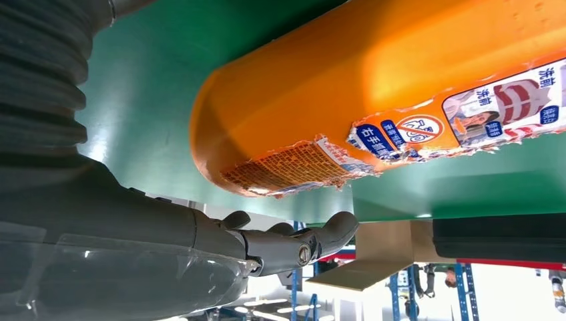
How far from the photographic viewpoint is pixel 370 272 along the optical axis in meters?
0.742

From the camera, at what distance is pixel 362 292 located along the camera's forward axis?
0.626 m

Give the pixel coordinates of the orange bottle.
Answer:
(374,87)

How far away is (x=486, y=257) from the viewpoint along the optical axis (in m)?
0.604

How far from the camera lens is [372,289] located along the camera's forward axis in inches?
25.33
